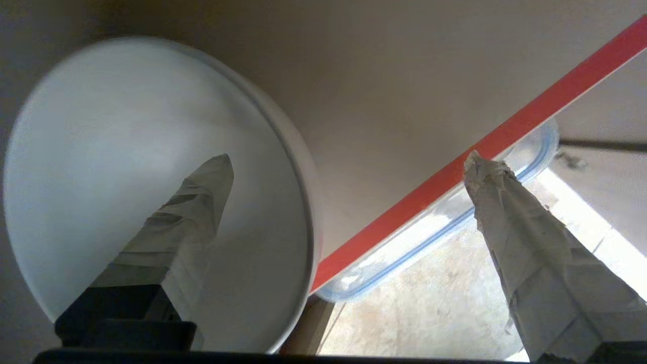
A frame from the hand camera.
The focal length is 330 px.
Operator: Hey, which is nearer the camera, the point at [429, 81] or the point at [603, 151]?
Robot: The point at [429, 81].
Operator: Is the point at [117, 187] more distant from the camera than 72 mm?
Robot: Yes.
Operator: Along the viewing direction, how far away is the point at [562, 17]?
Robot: ~113 mm.
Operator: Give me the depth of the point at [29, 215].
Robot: ~116 mm.
